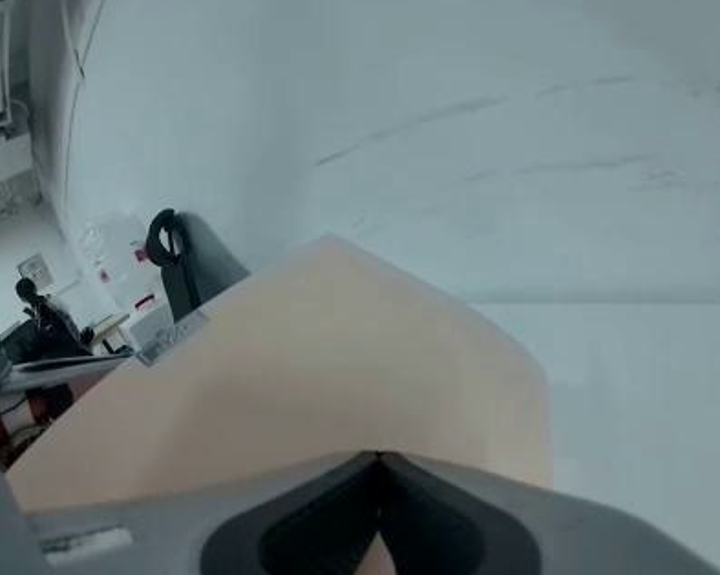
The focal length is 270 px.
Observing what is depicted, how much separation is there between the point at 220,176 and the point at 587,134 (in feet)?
2.621

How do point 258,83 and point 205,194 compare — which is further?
point 205,194

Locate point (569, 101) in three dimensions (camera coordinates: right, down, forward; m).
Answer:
(0.269, -0.253, 0.270)

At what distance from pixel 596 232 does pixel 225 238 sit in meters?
0.906

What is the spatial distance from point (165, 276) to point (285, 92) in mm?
881

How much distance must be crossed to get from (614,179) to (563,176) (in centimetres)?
7.3

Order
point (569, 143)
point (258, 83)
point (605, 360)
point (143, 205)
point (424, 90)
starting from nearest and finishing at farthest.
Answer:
point (605, 360) → point (569, 143) → point (424, 90) → point (258, 83) → point (143, 205)

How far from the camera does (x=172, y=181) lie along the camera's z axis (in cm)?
83.1

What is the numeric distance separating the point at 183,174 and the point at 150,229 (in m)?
0.201

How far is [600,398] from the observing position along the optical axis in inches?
8.84

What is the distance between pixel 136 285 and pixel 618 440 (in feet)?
5.565

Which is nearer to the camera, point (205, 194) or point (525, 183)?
point (525, 183)

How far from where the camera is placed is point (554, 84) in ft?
0.888

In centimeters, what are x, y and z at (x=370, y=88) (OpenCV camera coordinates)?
(1.2, -32.9, 40.4)

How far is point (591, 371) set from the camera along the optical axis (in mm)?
252

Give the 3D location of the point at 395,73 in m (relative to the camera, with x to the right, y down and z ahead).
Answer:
(0.050, -0.335, 0.372)

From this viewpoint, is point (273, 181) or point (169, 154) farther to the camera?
point (169, 154)

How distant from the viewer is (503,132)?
1.107 ft

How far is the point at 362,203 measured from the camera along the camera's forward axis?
0.515 metres

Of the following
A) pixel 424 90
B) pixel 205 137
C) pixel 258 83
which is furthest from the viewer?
pixel 205 137

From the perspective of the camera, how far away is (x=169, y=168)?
31.73 inches

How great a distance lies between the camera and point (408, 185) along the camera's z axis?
45.2 cm

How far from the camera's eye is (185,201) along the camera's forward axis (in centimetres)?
84.3
